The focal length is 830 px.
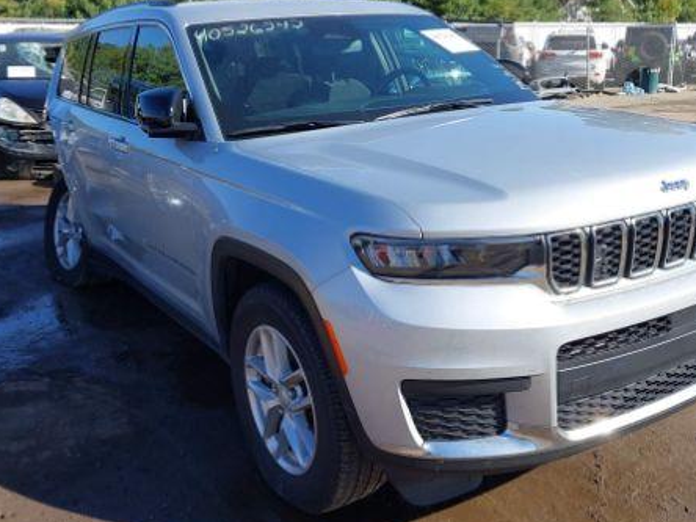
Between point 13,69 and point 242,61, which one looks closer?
point 242,61

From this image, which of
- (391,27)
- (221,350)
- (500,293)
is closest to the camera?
(500,293)

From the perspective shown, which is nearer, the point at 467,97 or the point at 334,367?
the point at 334,367

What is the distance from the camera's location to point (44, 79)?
35.2ft

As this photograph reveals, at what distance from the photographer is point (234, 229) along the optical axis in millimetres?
3122

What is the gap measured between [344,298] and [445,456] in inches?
22.3

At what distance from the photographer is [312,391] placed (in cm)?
279

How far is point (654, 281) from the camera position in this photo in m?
2.68

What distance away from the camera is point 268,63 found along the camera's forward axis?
382cm

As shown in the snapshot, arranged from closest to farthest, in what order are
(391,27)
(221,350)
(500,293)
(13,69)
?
(500,293) < (221,350) < (391,27) < (13,69)

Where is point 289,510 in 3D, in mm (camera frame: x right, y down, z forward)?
(-223, 954, 3205)

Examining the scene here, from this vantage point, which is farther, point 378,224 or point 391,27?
point 391,27

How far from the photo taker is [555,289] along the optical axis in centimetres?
250

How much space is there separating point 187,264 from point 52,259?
284 cm

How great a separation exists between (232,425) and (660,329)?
2065 mm

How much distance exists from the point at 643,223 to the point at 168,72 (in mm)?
2338

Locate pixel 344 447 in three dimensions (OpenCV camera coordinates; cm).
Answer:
(-1, 61, 272)

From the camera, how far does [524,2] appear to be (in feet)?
132

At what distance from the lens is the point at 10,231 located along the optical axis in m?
7.94

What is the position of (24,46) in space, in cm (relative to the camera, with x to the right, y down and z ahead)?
(-438, -291, 1140)

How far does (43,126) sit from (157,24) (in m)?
6.48

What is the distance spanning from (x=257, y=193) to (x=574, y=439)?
1387 millimetres

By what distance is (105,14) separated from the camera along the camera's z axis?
5.15 metres
